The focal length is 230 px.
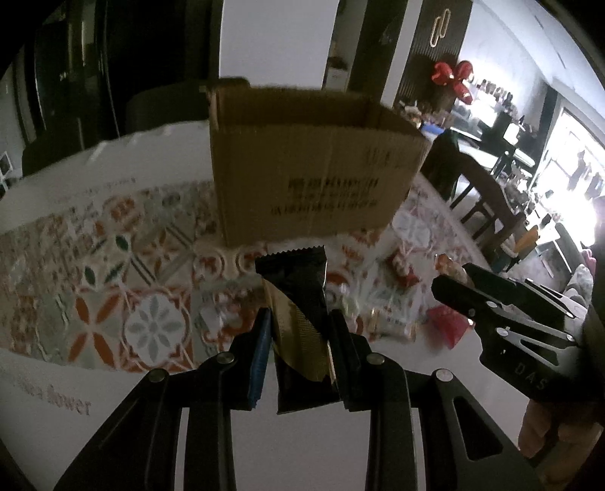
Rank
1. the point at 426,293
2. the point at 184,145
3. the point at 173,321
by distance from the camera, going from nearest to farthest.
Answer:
the point at 173,321, the point at 426,293, the point at 184,145

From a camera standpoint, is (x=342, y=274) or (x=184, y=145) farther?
(x=184, y=145)

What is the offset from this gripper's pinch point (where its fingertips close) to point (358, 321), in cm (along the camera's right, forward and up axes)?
(6.3, 10.5, -3.4)

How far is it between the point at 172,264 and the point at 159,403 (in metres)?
0.22

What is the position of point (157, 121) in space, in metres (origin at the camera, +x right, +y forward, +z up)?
(-0.389, 0.468, 0.372)

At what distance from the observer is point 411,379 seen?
0.228ft

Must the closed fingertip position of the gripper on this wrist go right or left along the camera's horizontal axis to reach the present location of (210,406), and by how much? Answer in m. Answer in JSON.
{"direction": "left", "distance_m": 0.026}

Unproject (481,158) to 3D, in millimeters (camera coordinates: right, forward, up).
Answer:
(2479, 2234, 1340)

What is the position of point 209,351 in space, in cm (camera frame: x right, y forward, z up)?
(-8.6, 19.6, -9.0)

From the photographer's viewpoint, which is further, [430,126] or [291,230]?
[430,126]

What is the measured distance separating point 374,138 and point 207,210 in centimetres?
23.4

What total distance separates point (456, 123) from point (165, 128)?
3119 mm

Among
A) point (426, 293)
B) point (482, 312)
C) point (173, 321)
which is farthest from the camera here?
point (426, 293)

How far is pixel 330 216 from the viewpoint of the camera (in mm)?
270

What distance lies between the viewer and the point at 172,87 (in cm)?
43.5

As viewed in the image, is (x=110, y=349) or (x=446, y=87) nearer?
(x=110, y=349)

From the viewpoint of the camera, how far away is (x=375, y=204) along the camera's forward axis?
274 mm

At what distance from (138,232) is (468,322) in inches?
17.67

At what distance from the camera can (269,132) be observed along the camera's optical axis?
0.524ft

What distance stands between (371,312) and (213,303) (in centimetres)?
17.0

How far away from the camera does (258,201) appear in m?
0.22

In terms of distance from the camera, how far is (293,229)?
271mm

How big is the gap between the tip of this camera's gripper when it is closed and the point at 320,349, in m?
0.02

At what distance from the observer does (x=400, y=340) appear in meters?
0.23

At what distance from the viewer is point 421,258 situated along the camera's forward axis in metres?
0.30

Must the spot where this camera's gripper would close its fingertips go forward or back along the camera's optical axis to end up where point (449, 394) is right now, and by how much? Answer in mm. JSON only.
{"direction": "back", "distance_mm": 77}

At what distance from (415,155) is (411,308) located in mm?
178
